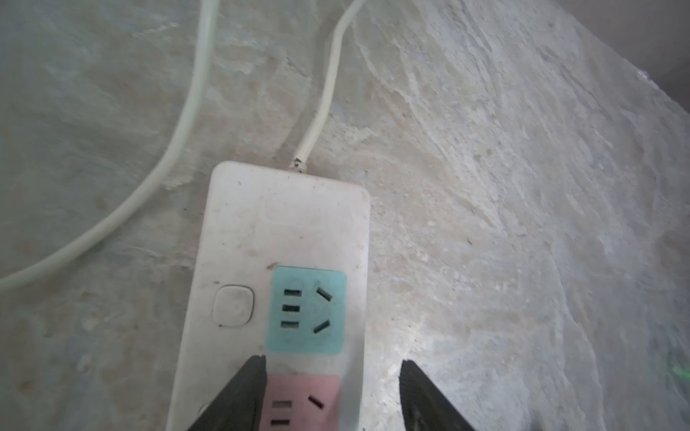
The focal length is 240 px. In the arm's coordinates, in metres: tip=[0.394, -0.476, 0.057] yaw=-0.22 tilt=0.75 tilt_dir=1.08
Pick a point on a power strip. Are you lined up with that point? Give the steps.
Power strip: at (279, 292)
Where the gripper would land, going straight down: (333, 358)
Error right in the picture: about -0.023 m
Error up in the picture: about 0.025 m
Picture right, in the arm's axes = (cos(yaw), sin(yaw)) = (cos(-0.22), sin(-0.22)) = (0.976, -0.218)
Picture up, in the arm's axes = (-sin(yaw), cos(yaw)) = (0.218, 0.976)
Move = error right * picture right + error up * picture up = -0.023 * (0.976, -0.218) + 0.025 * (0.218, 0.976) = (-0.017, 0.029) m
Target = tip + move = (0.394, -0.476) + (-0.017, 0.029) = (0.377, -0.447) m
Distance to move = sqrt((-0.017)^2 + 0.029^2) = 0.034 m
Lined up (within 0.02 m)? 0.034 >= 0.02, so no
